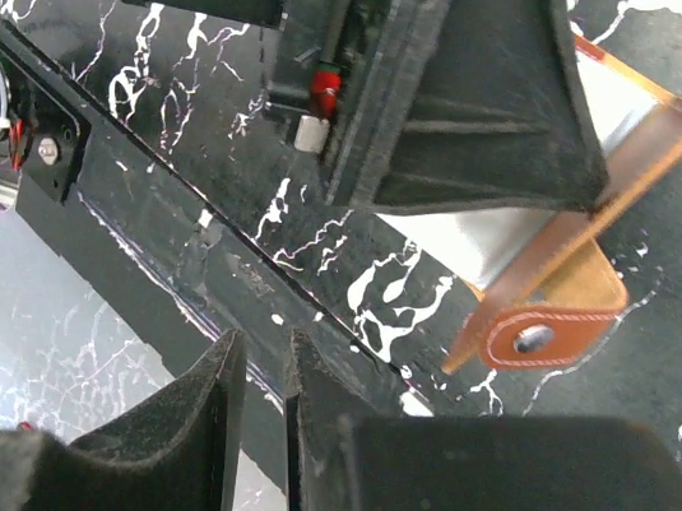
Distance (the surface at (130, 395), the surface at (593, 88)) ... 356 mm
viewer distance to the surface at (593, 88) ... 217 mm
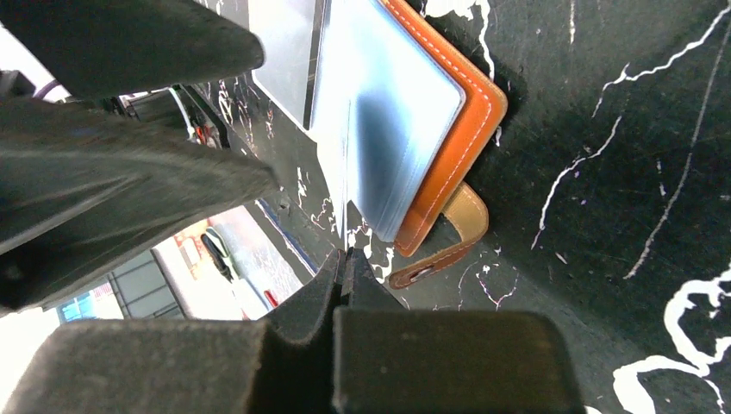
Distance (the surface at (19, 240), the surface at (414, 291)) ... 171 mm
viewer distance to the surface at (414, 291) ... 213 mm
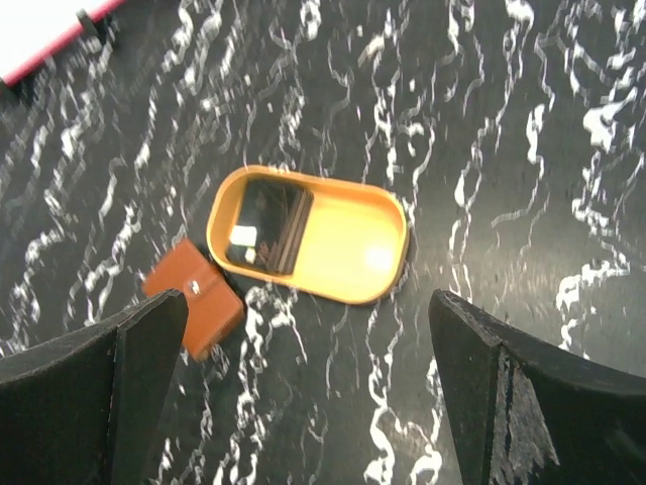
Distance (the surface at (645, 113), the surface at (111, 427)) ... 448 mm
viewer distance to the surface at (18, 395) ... 68 mm
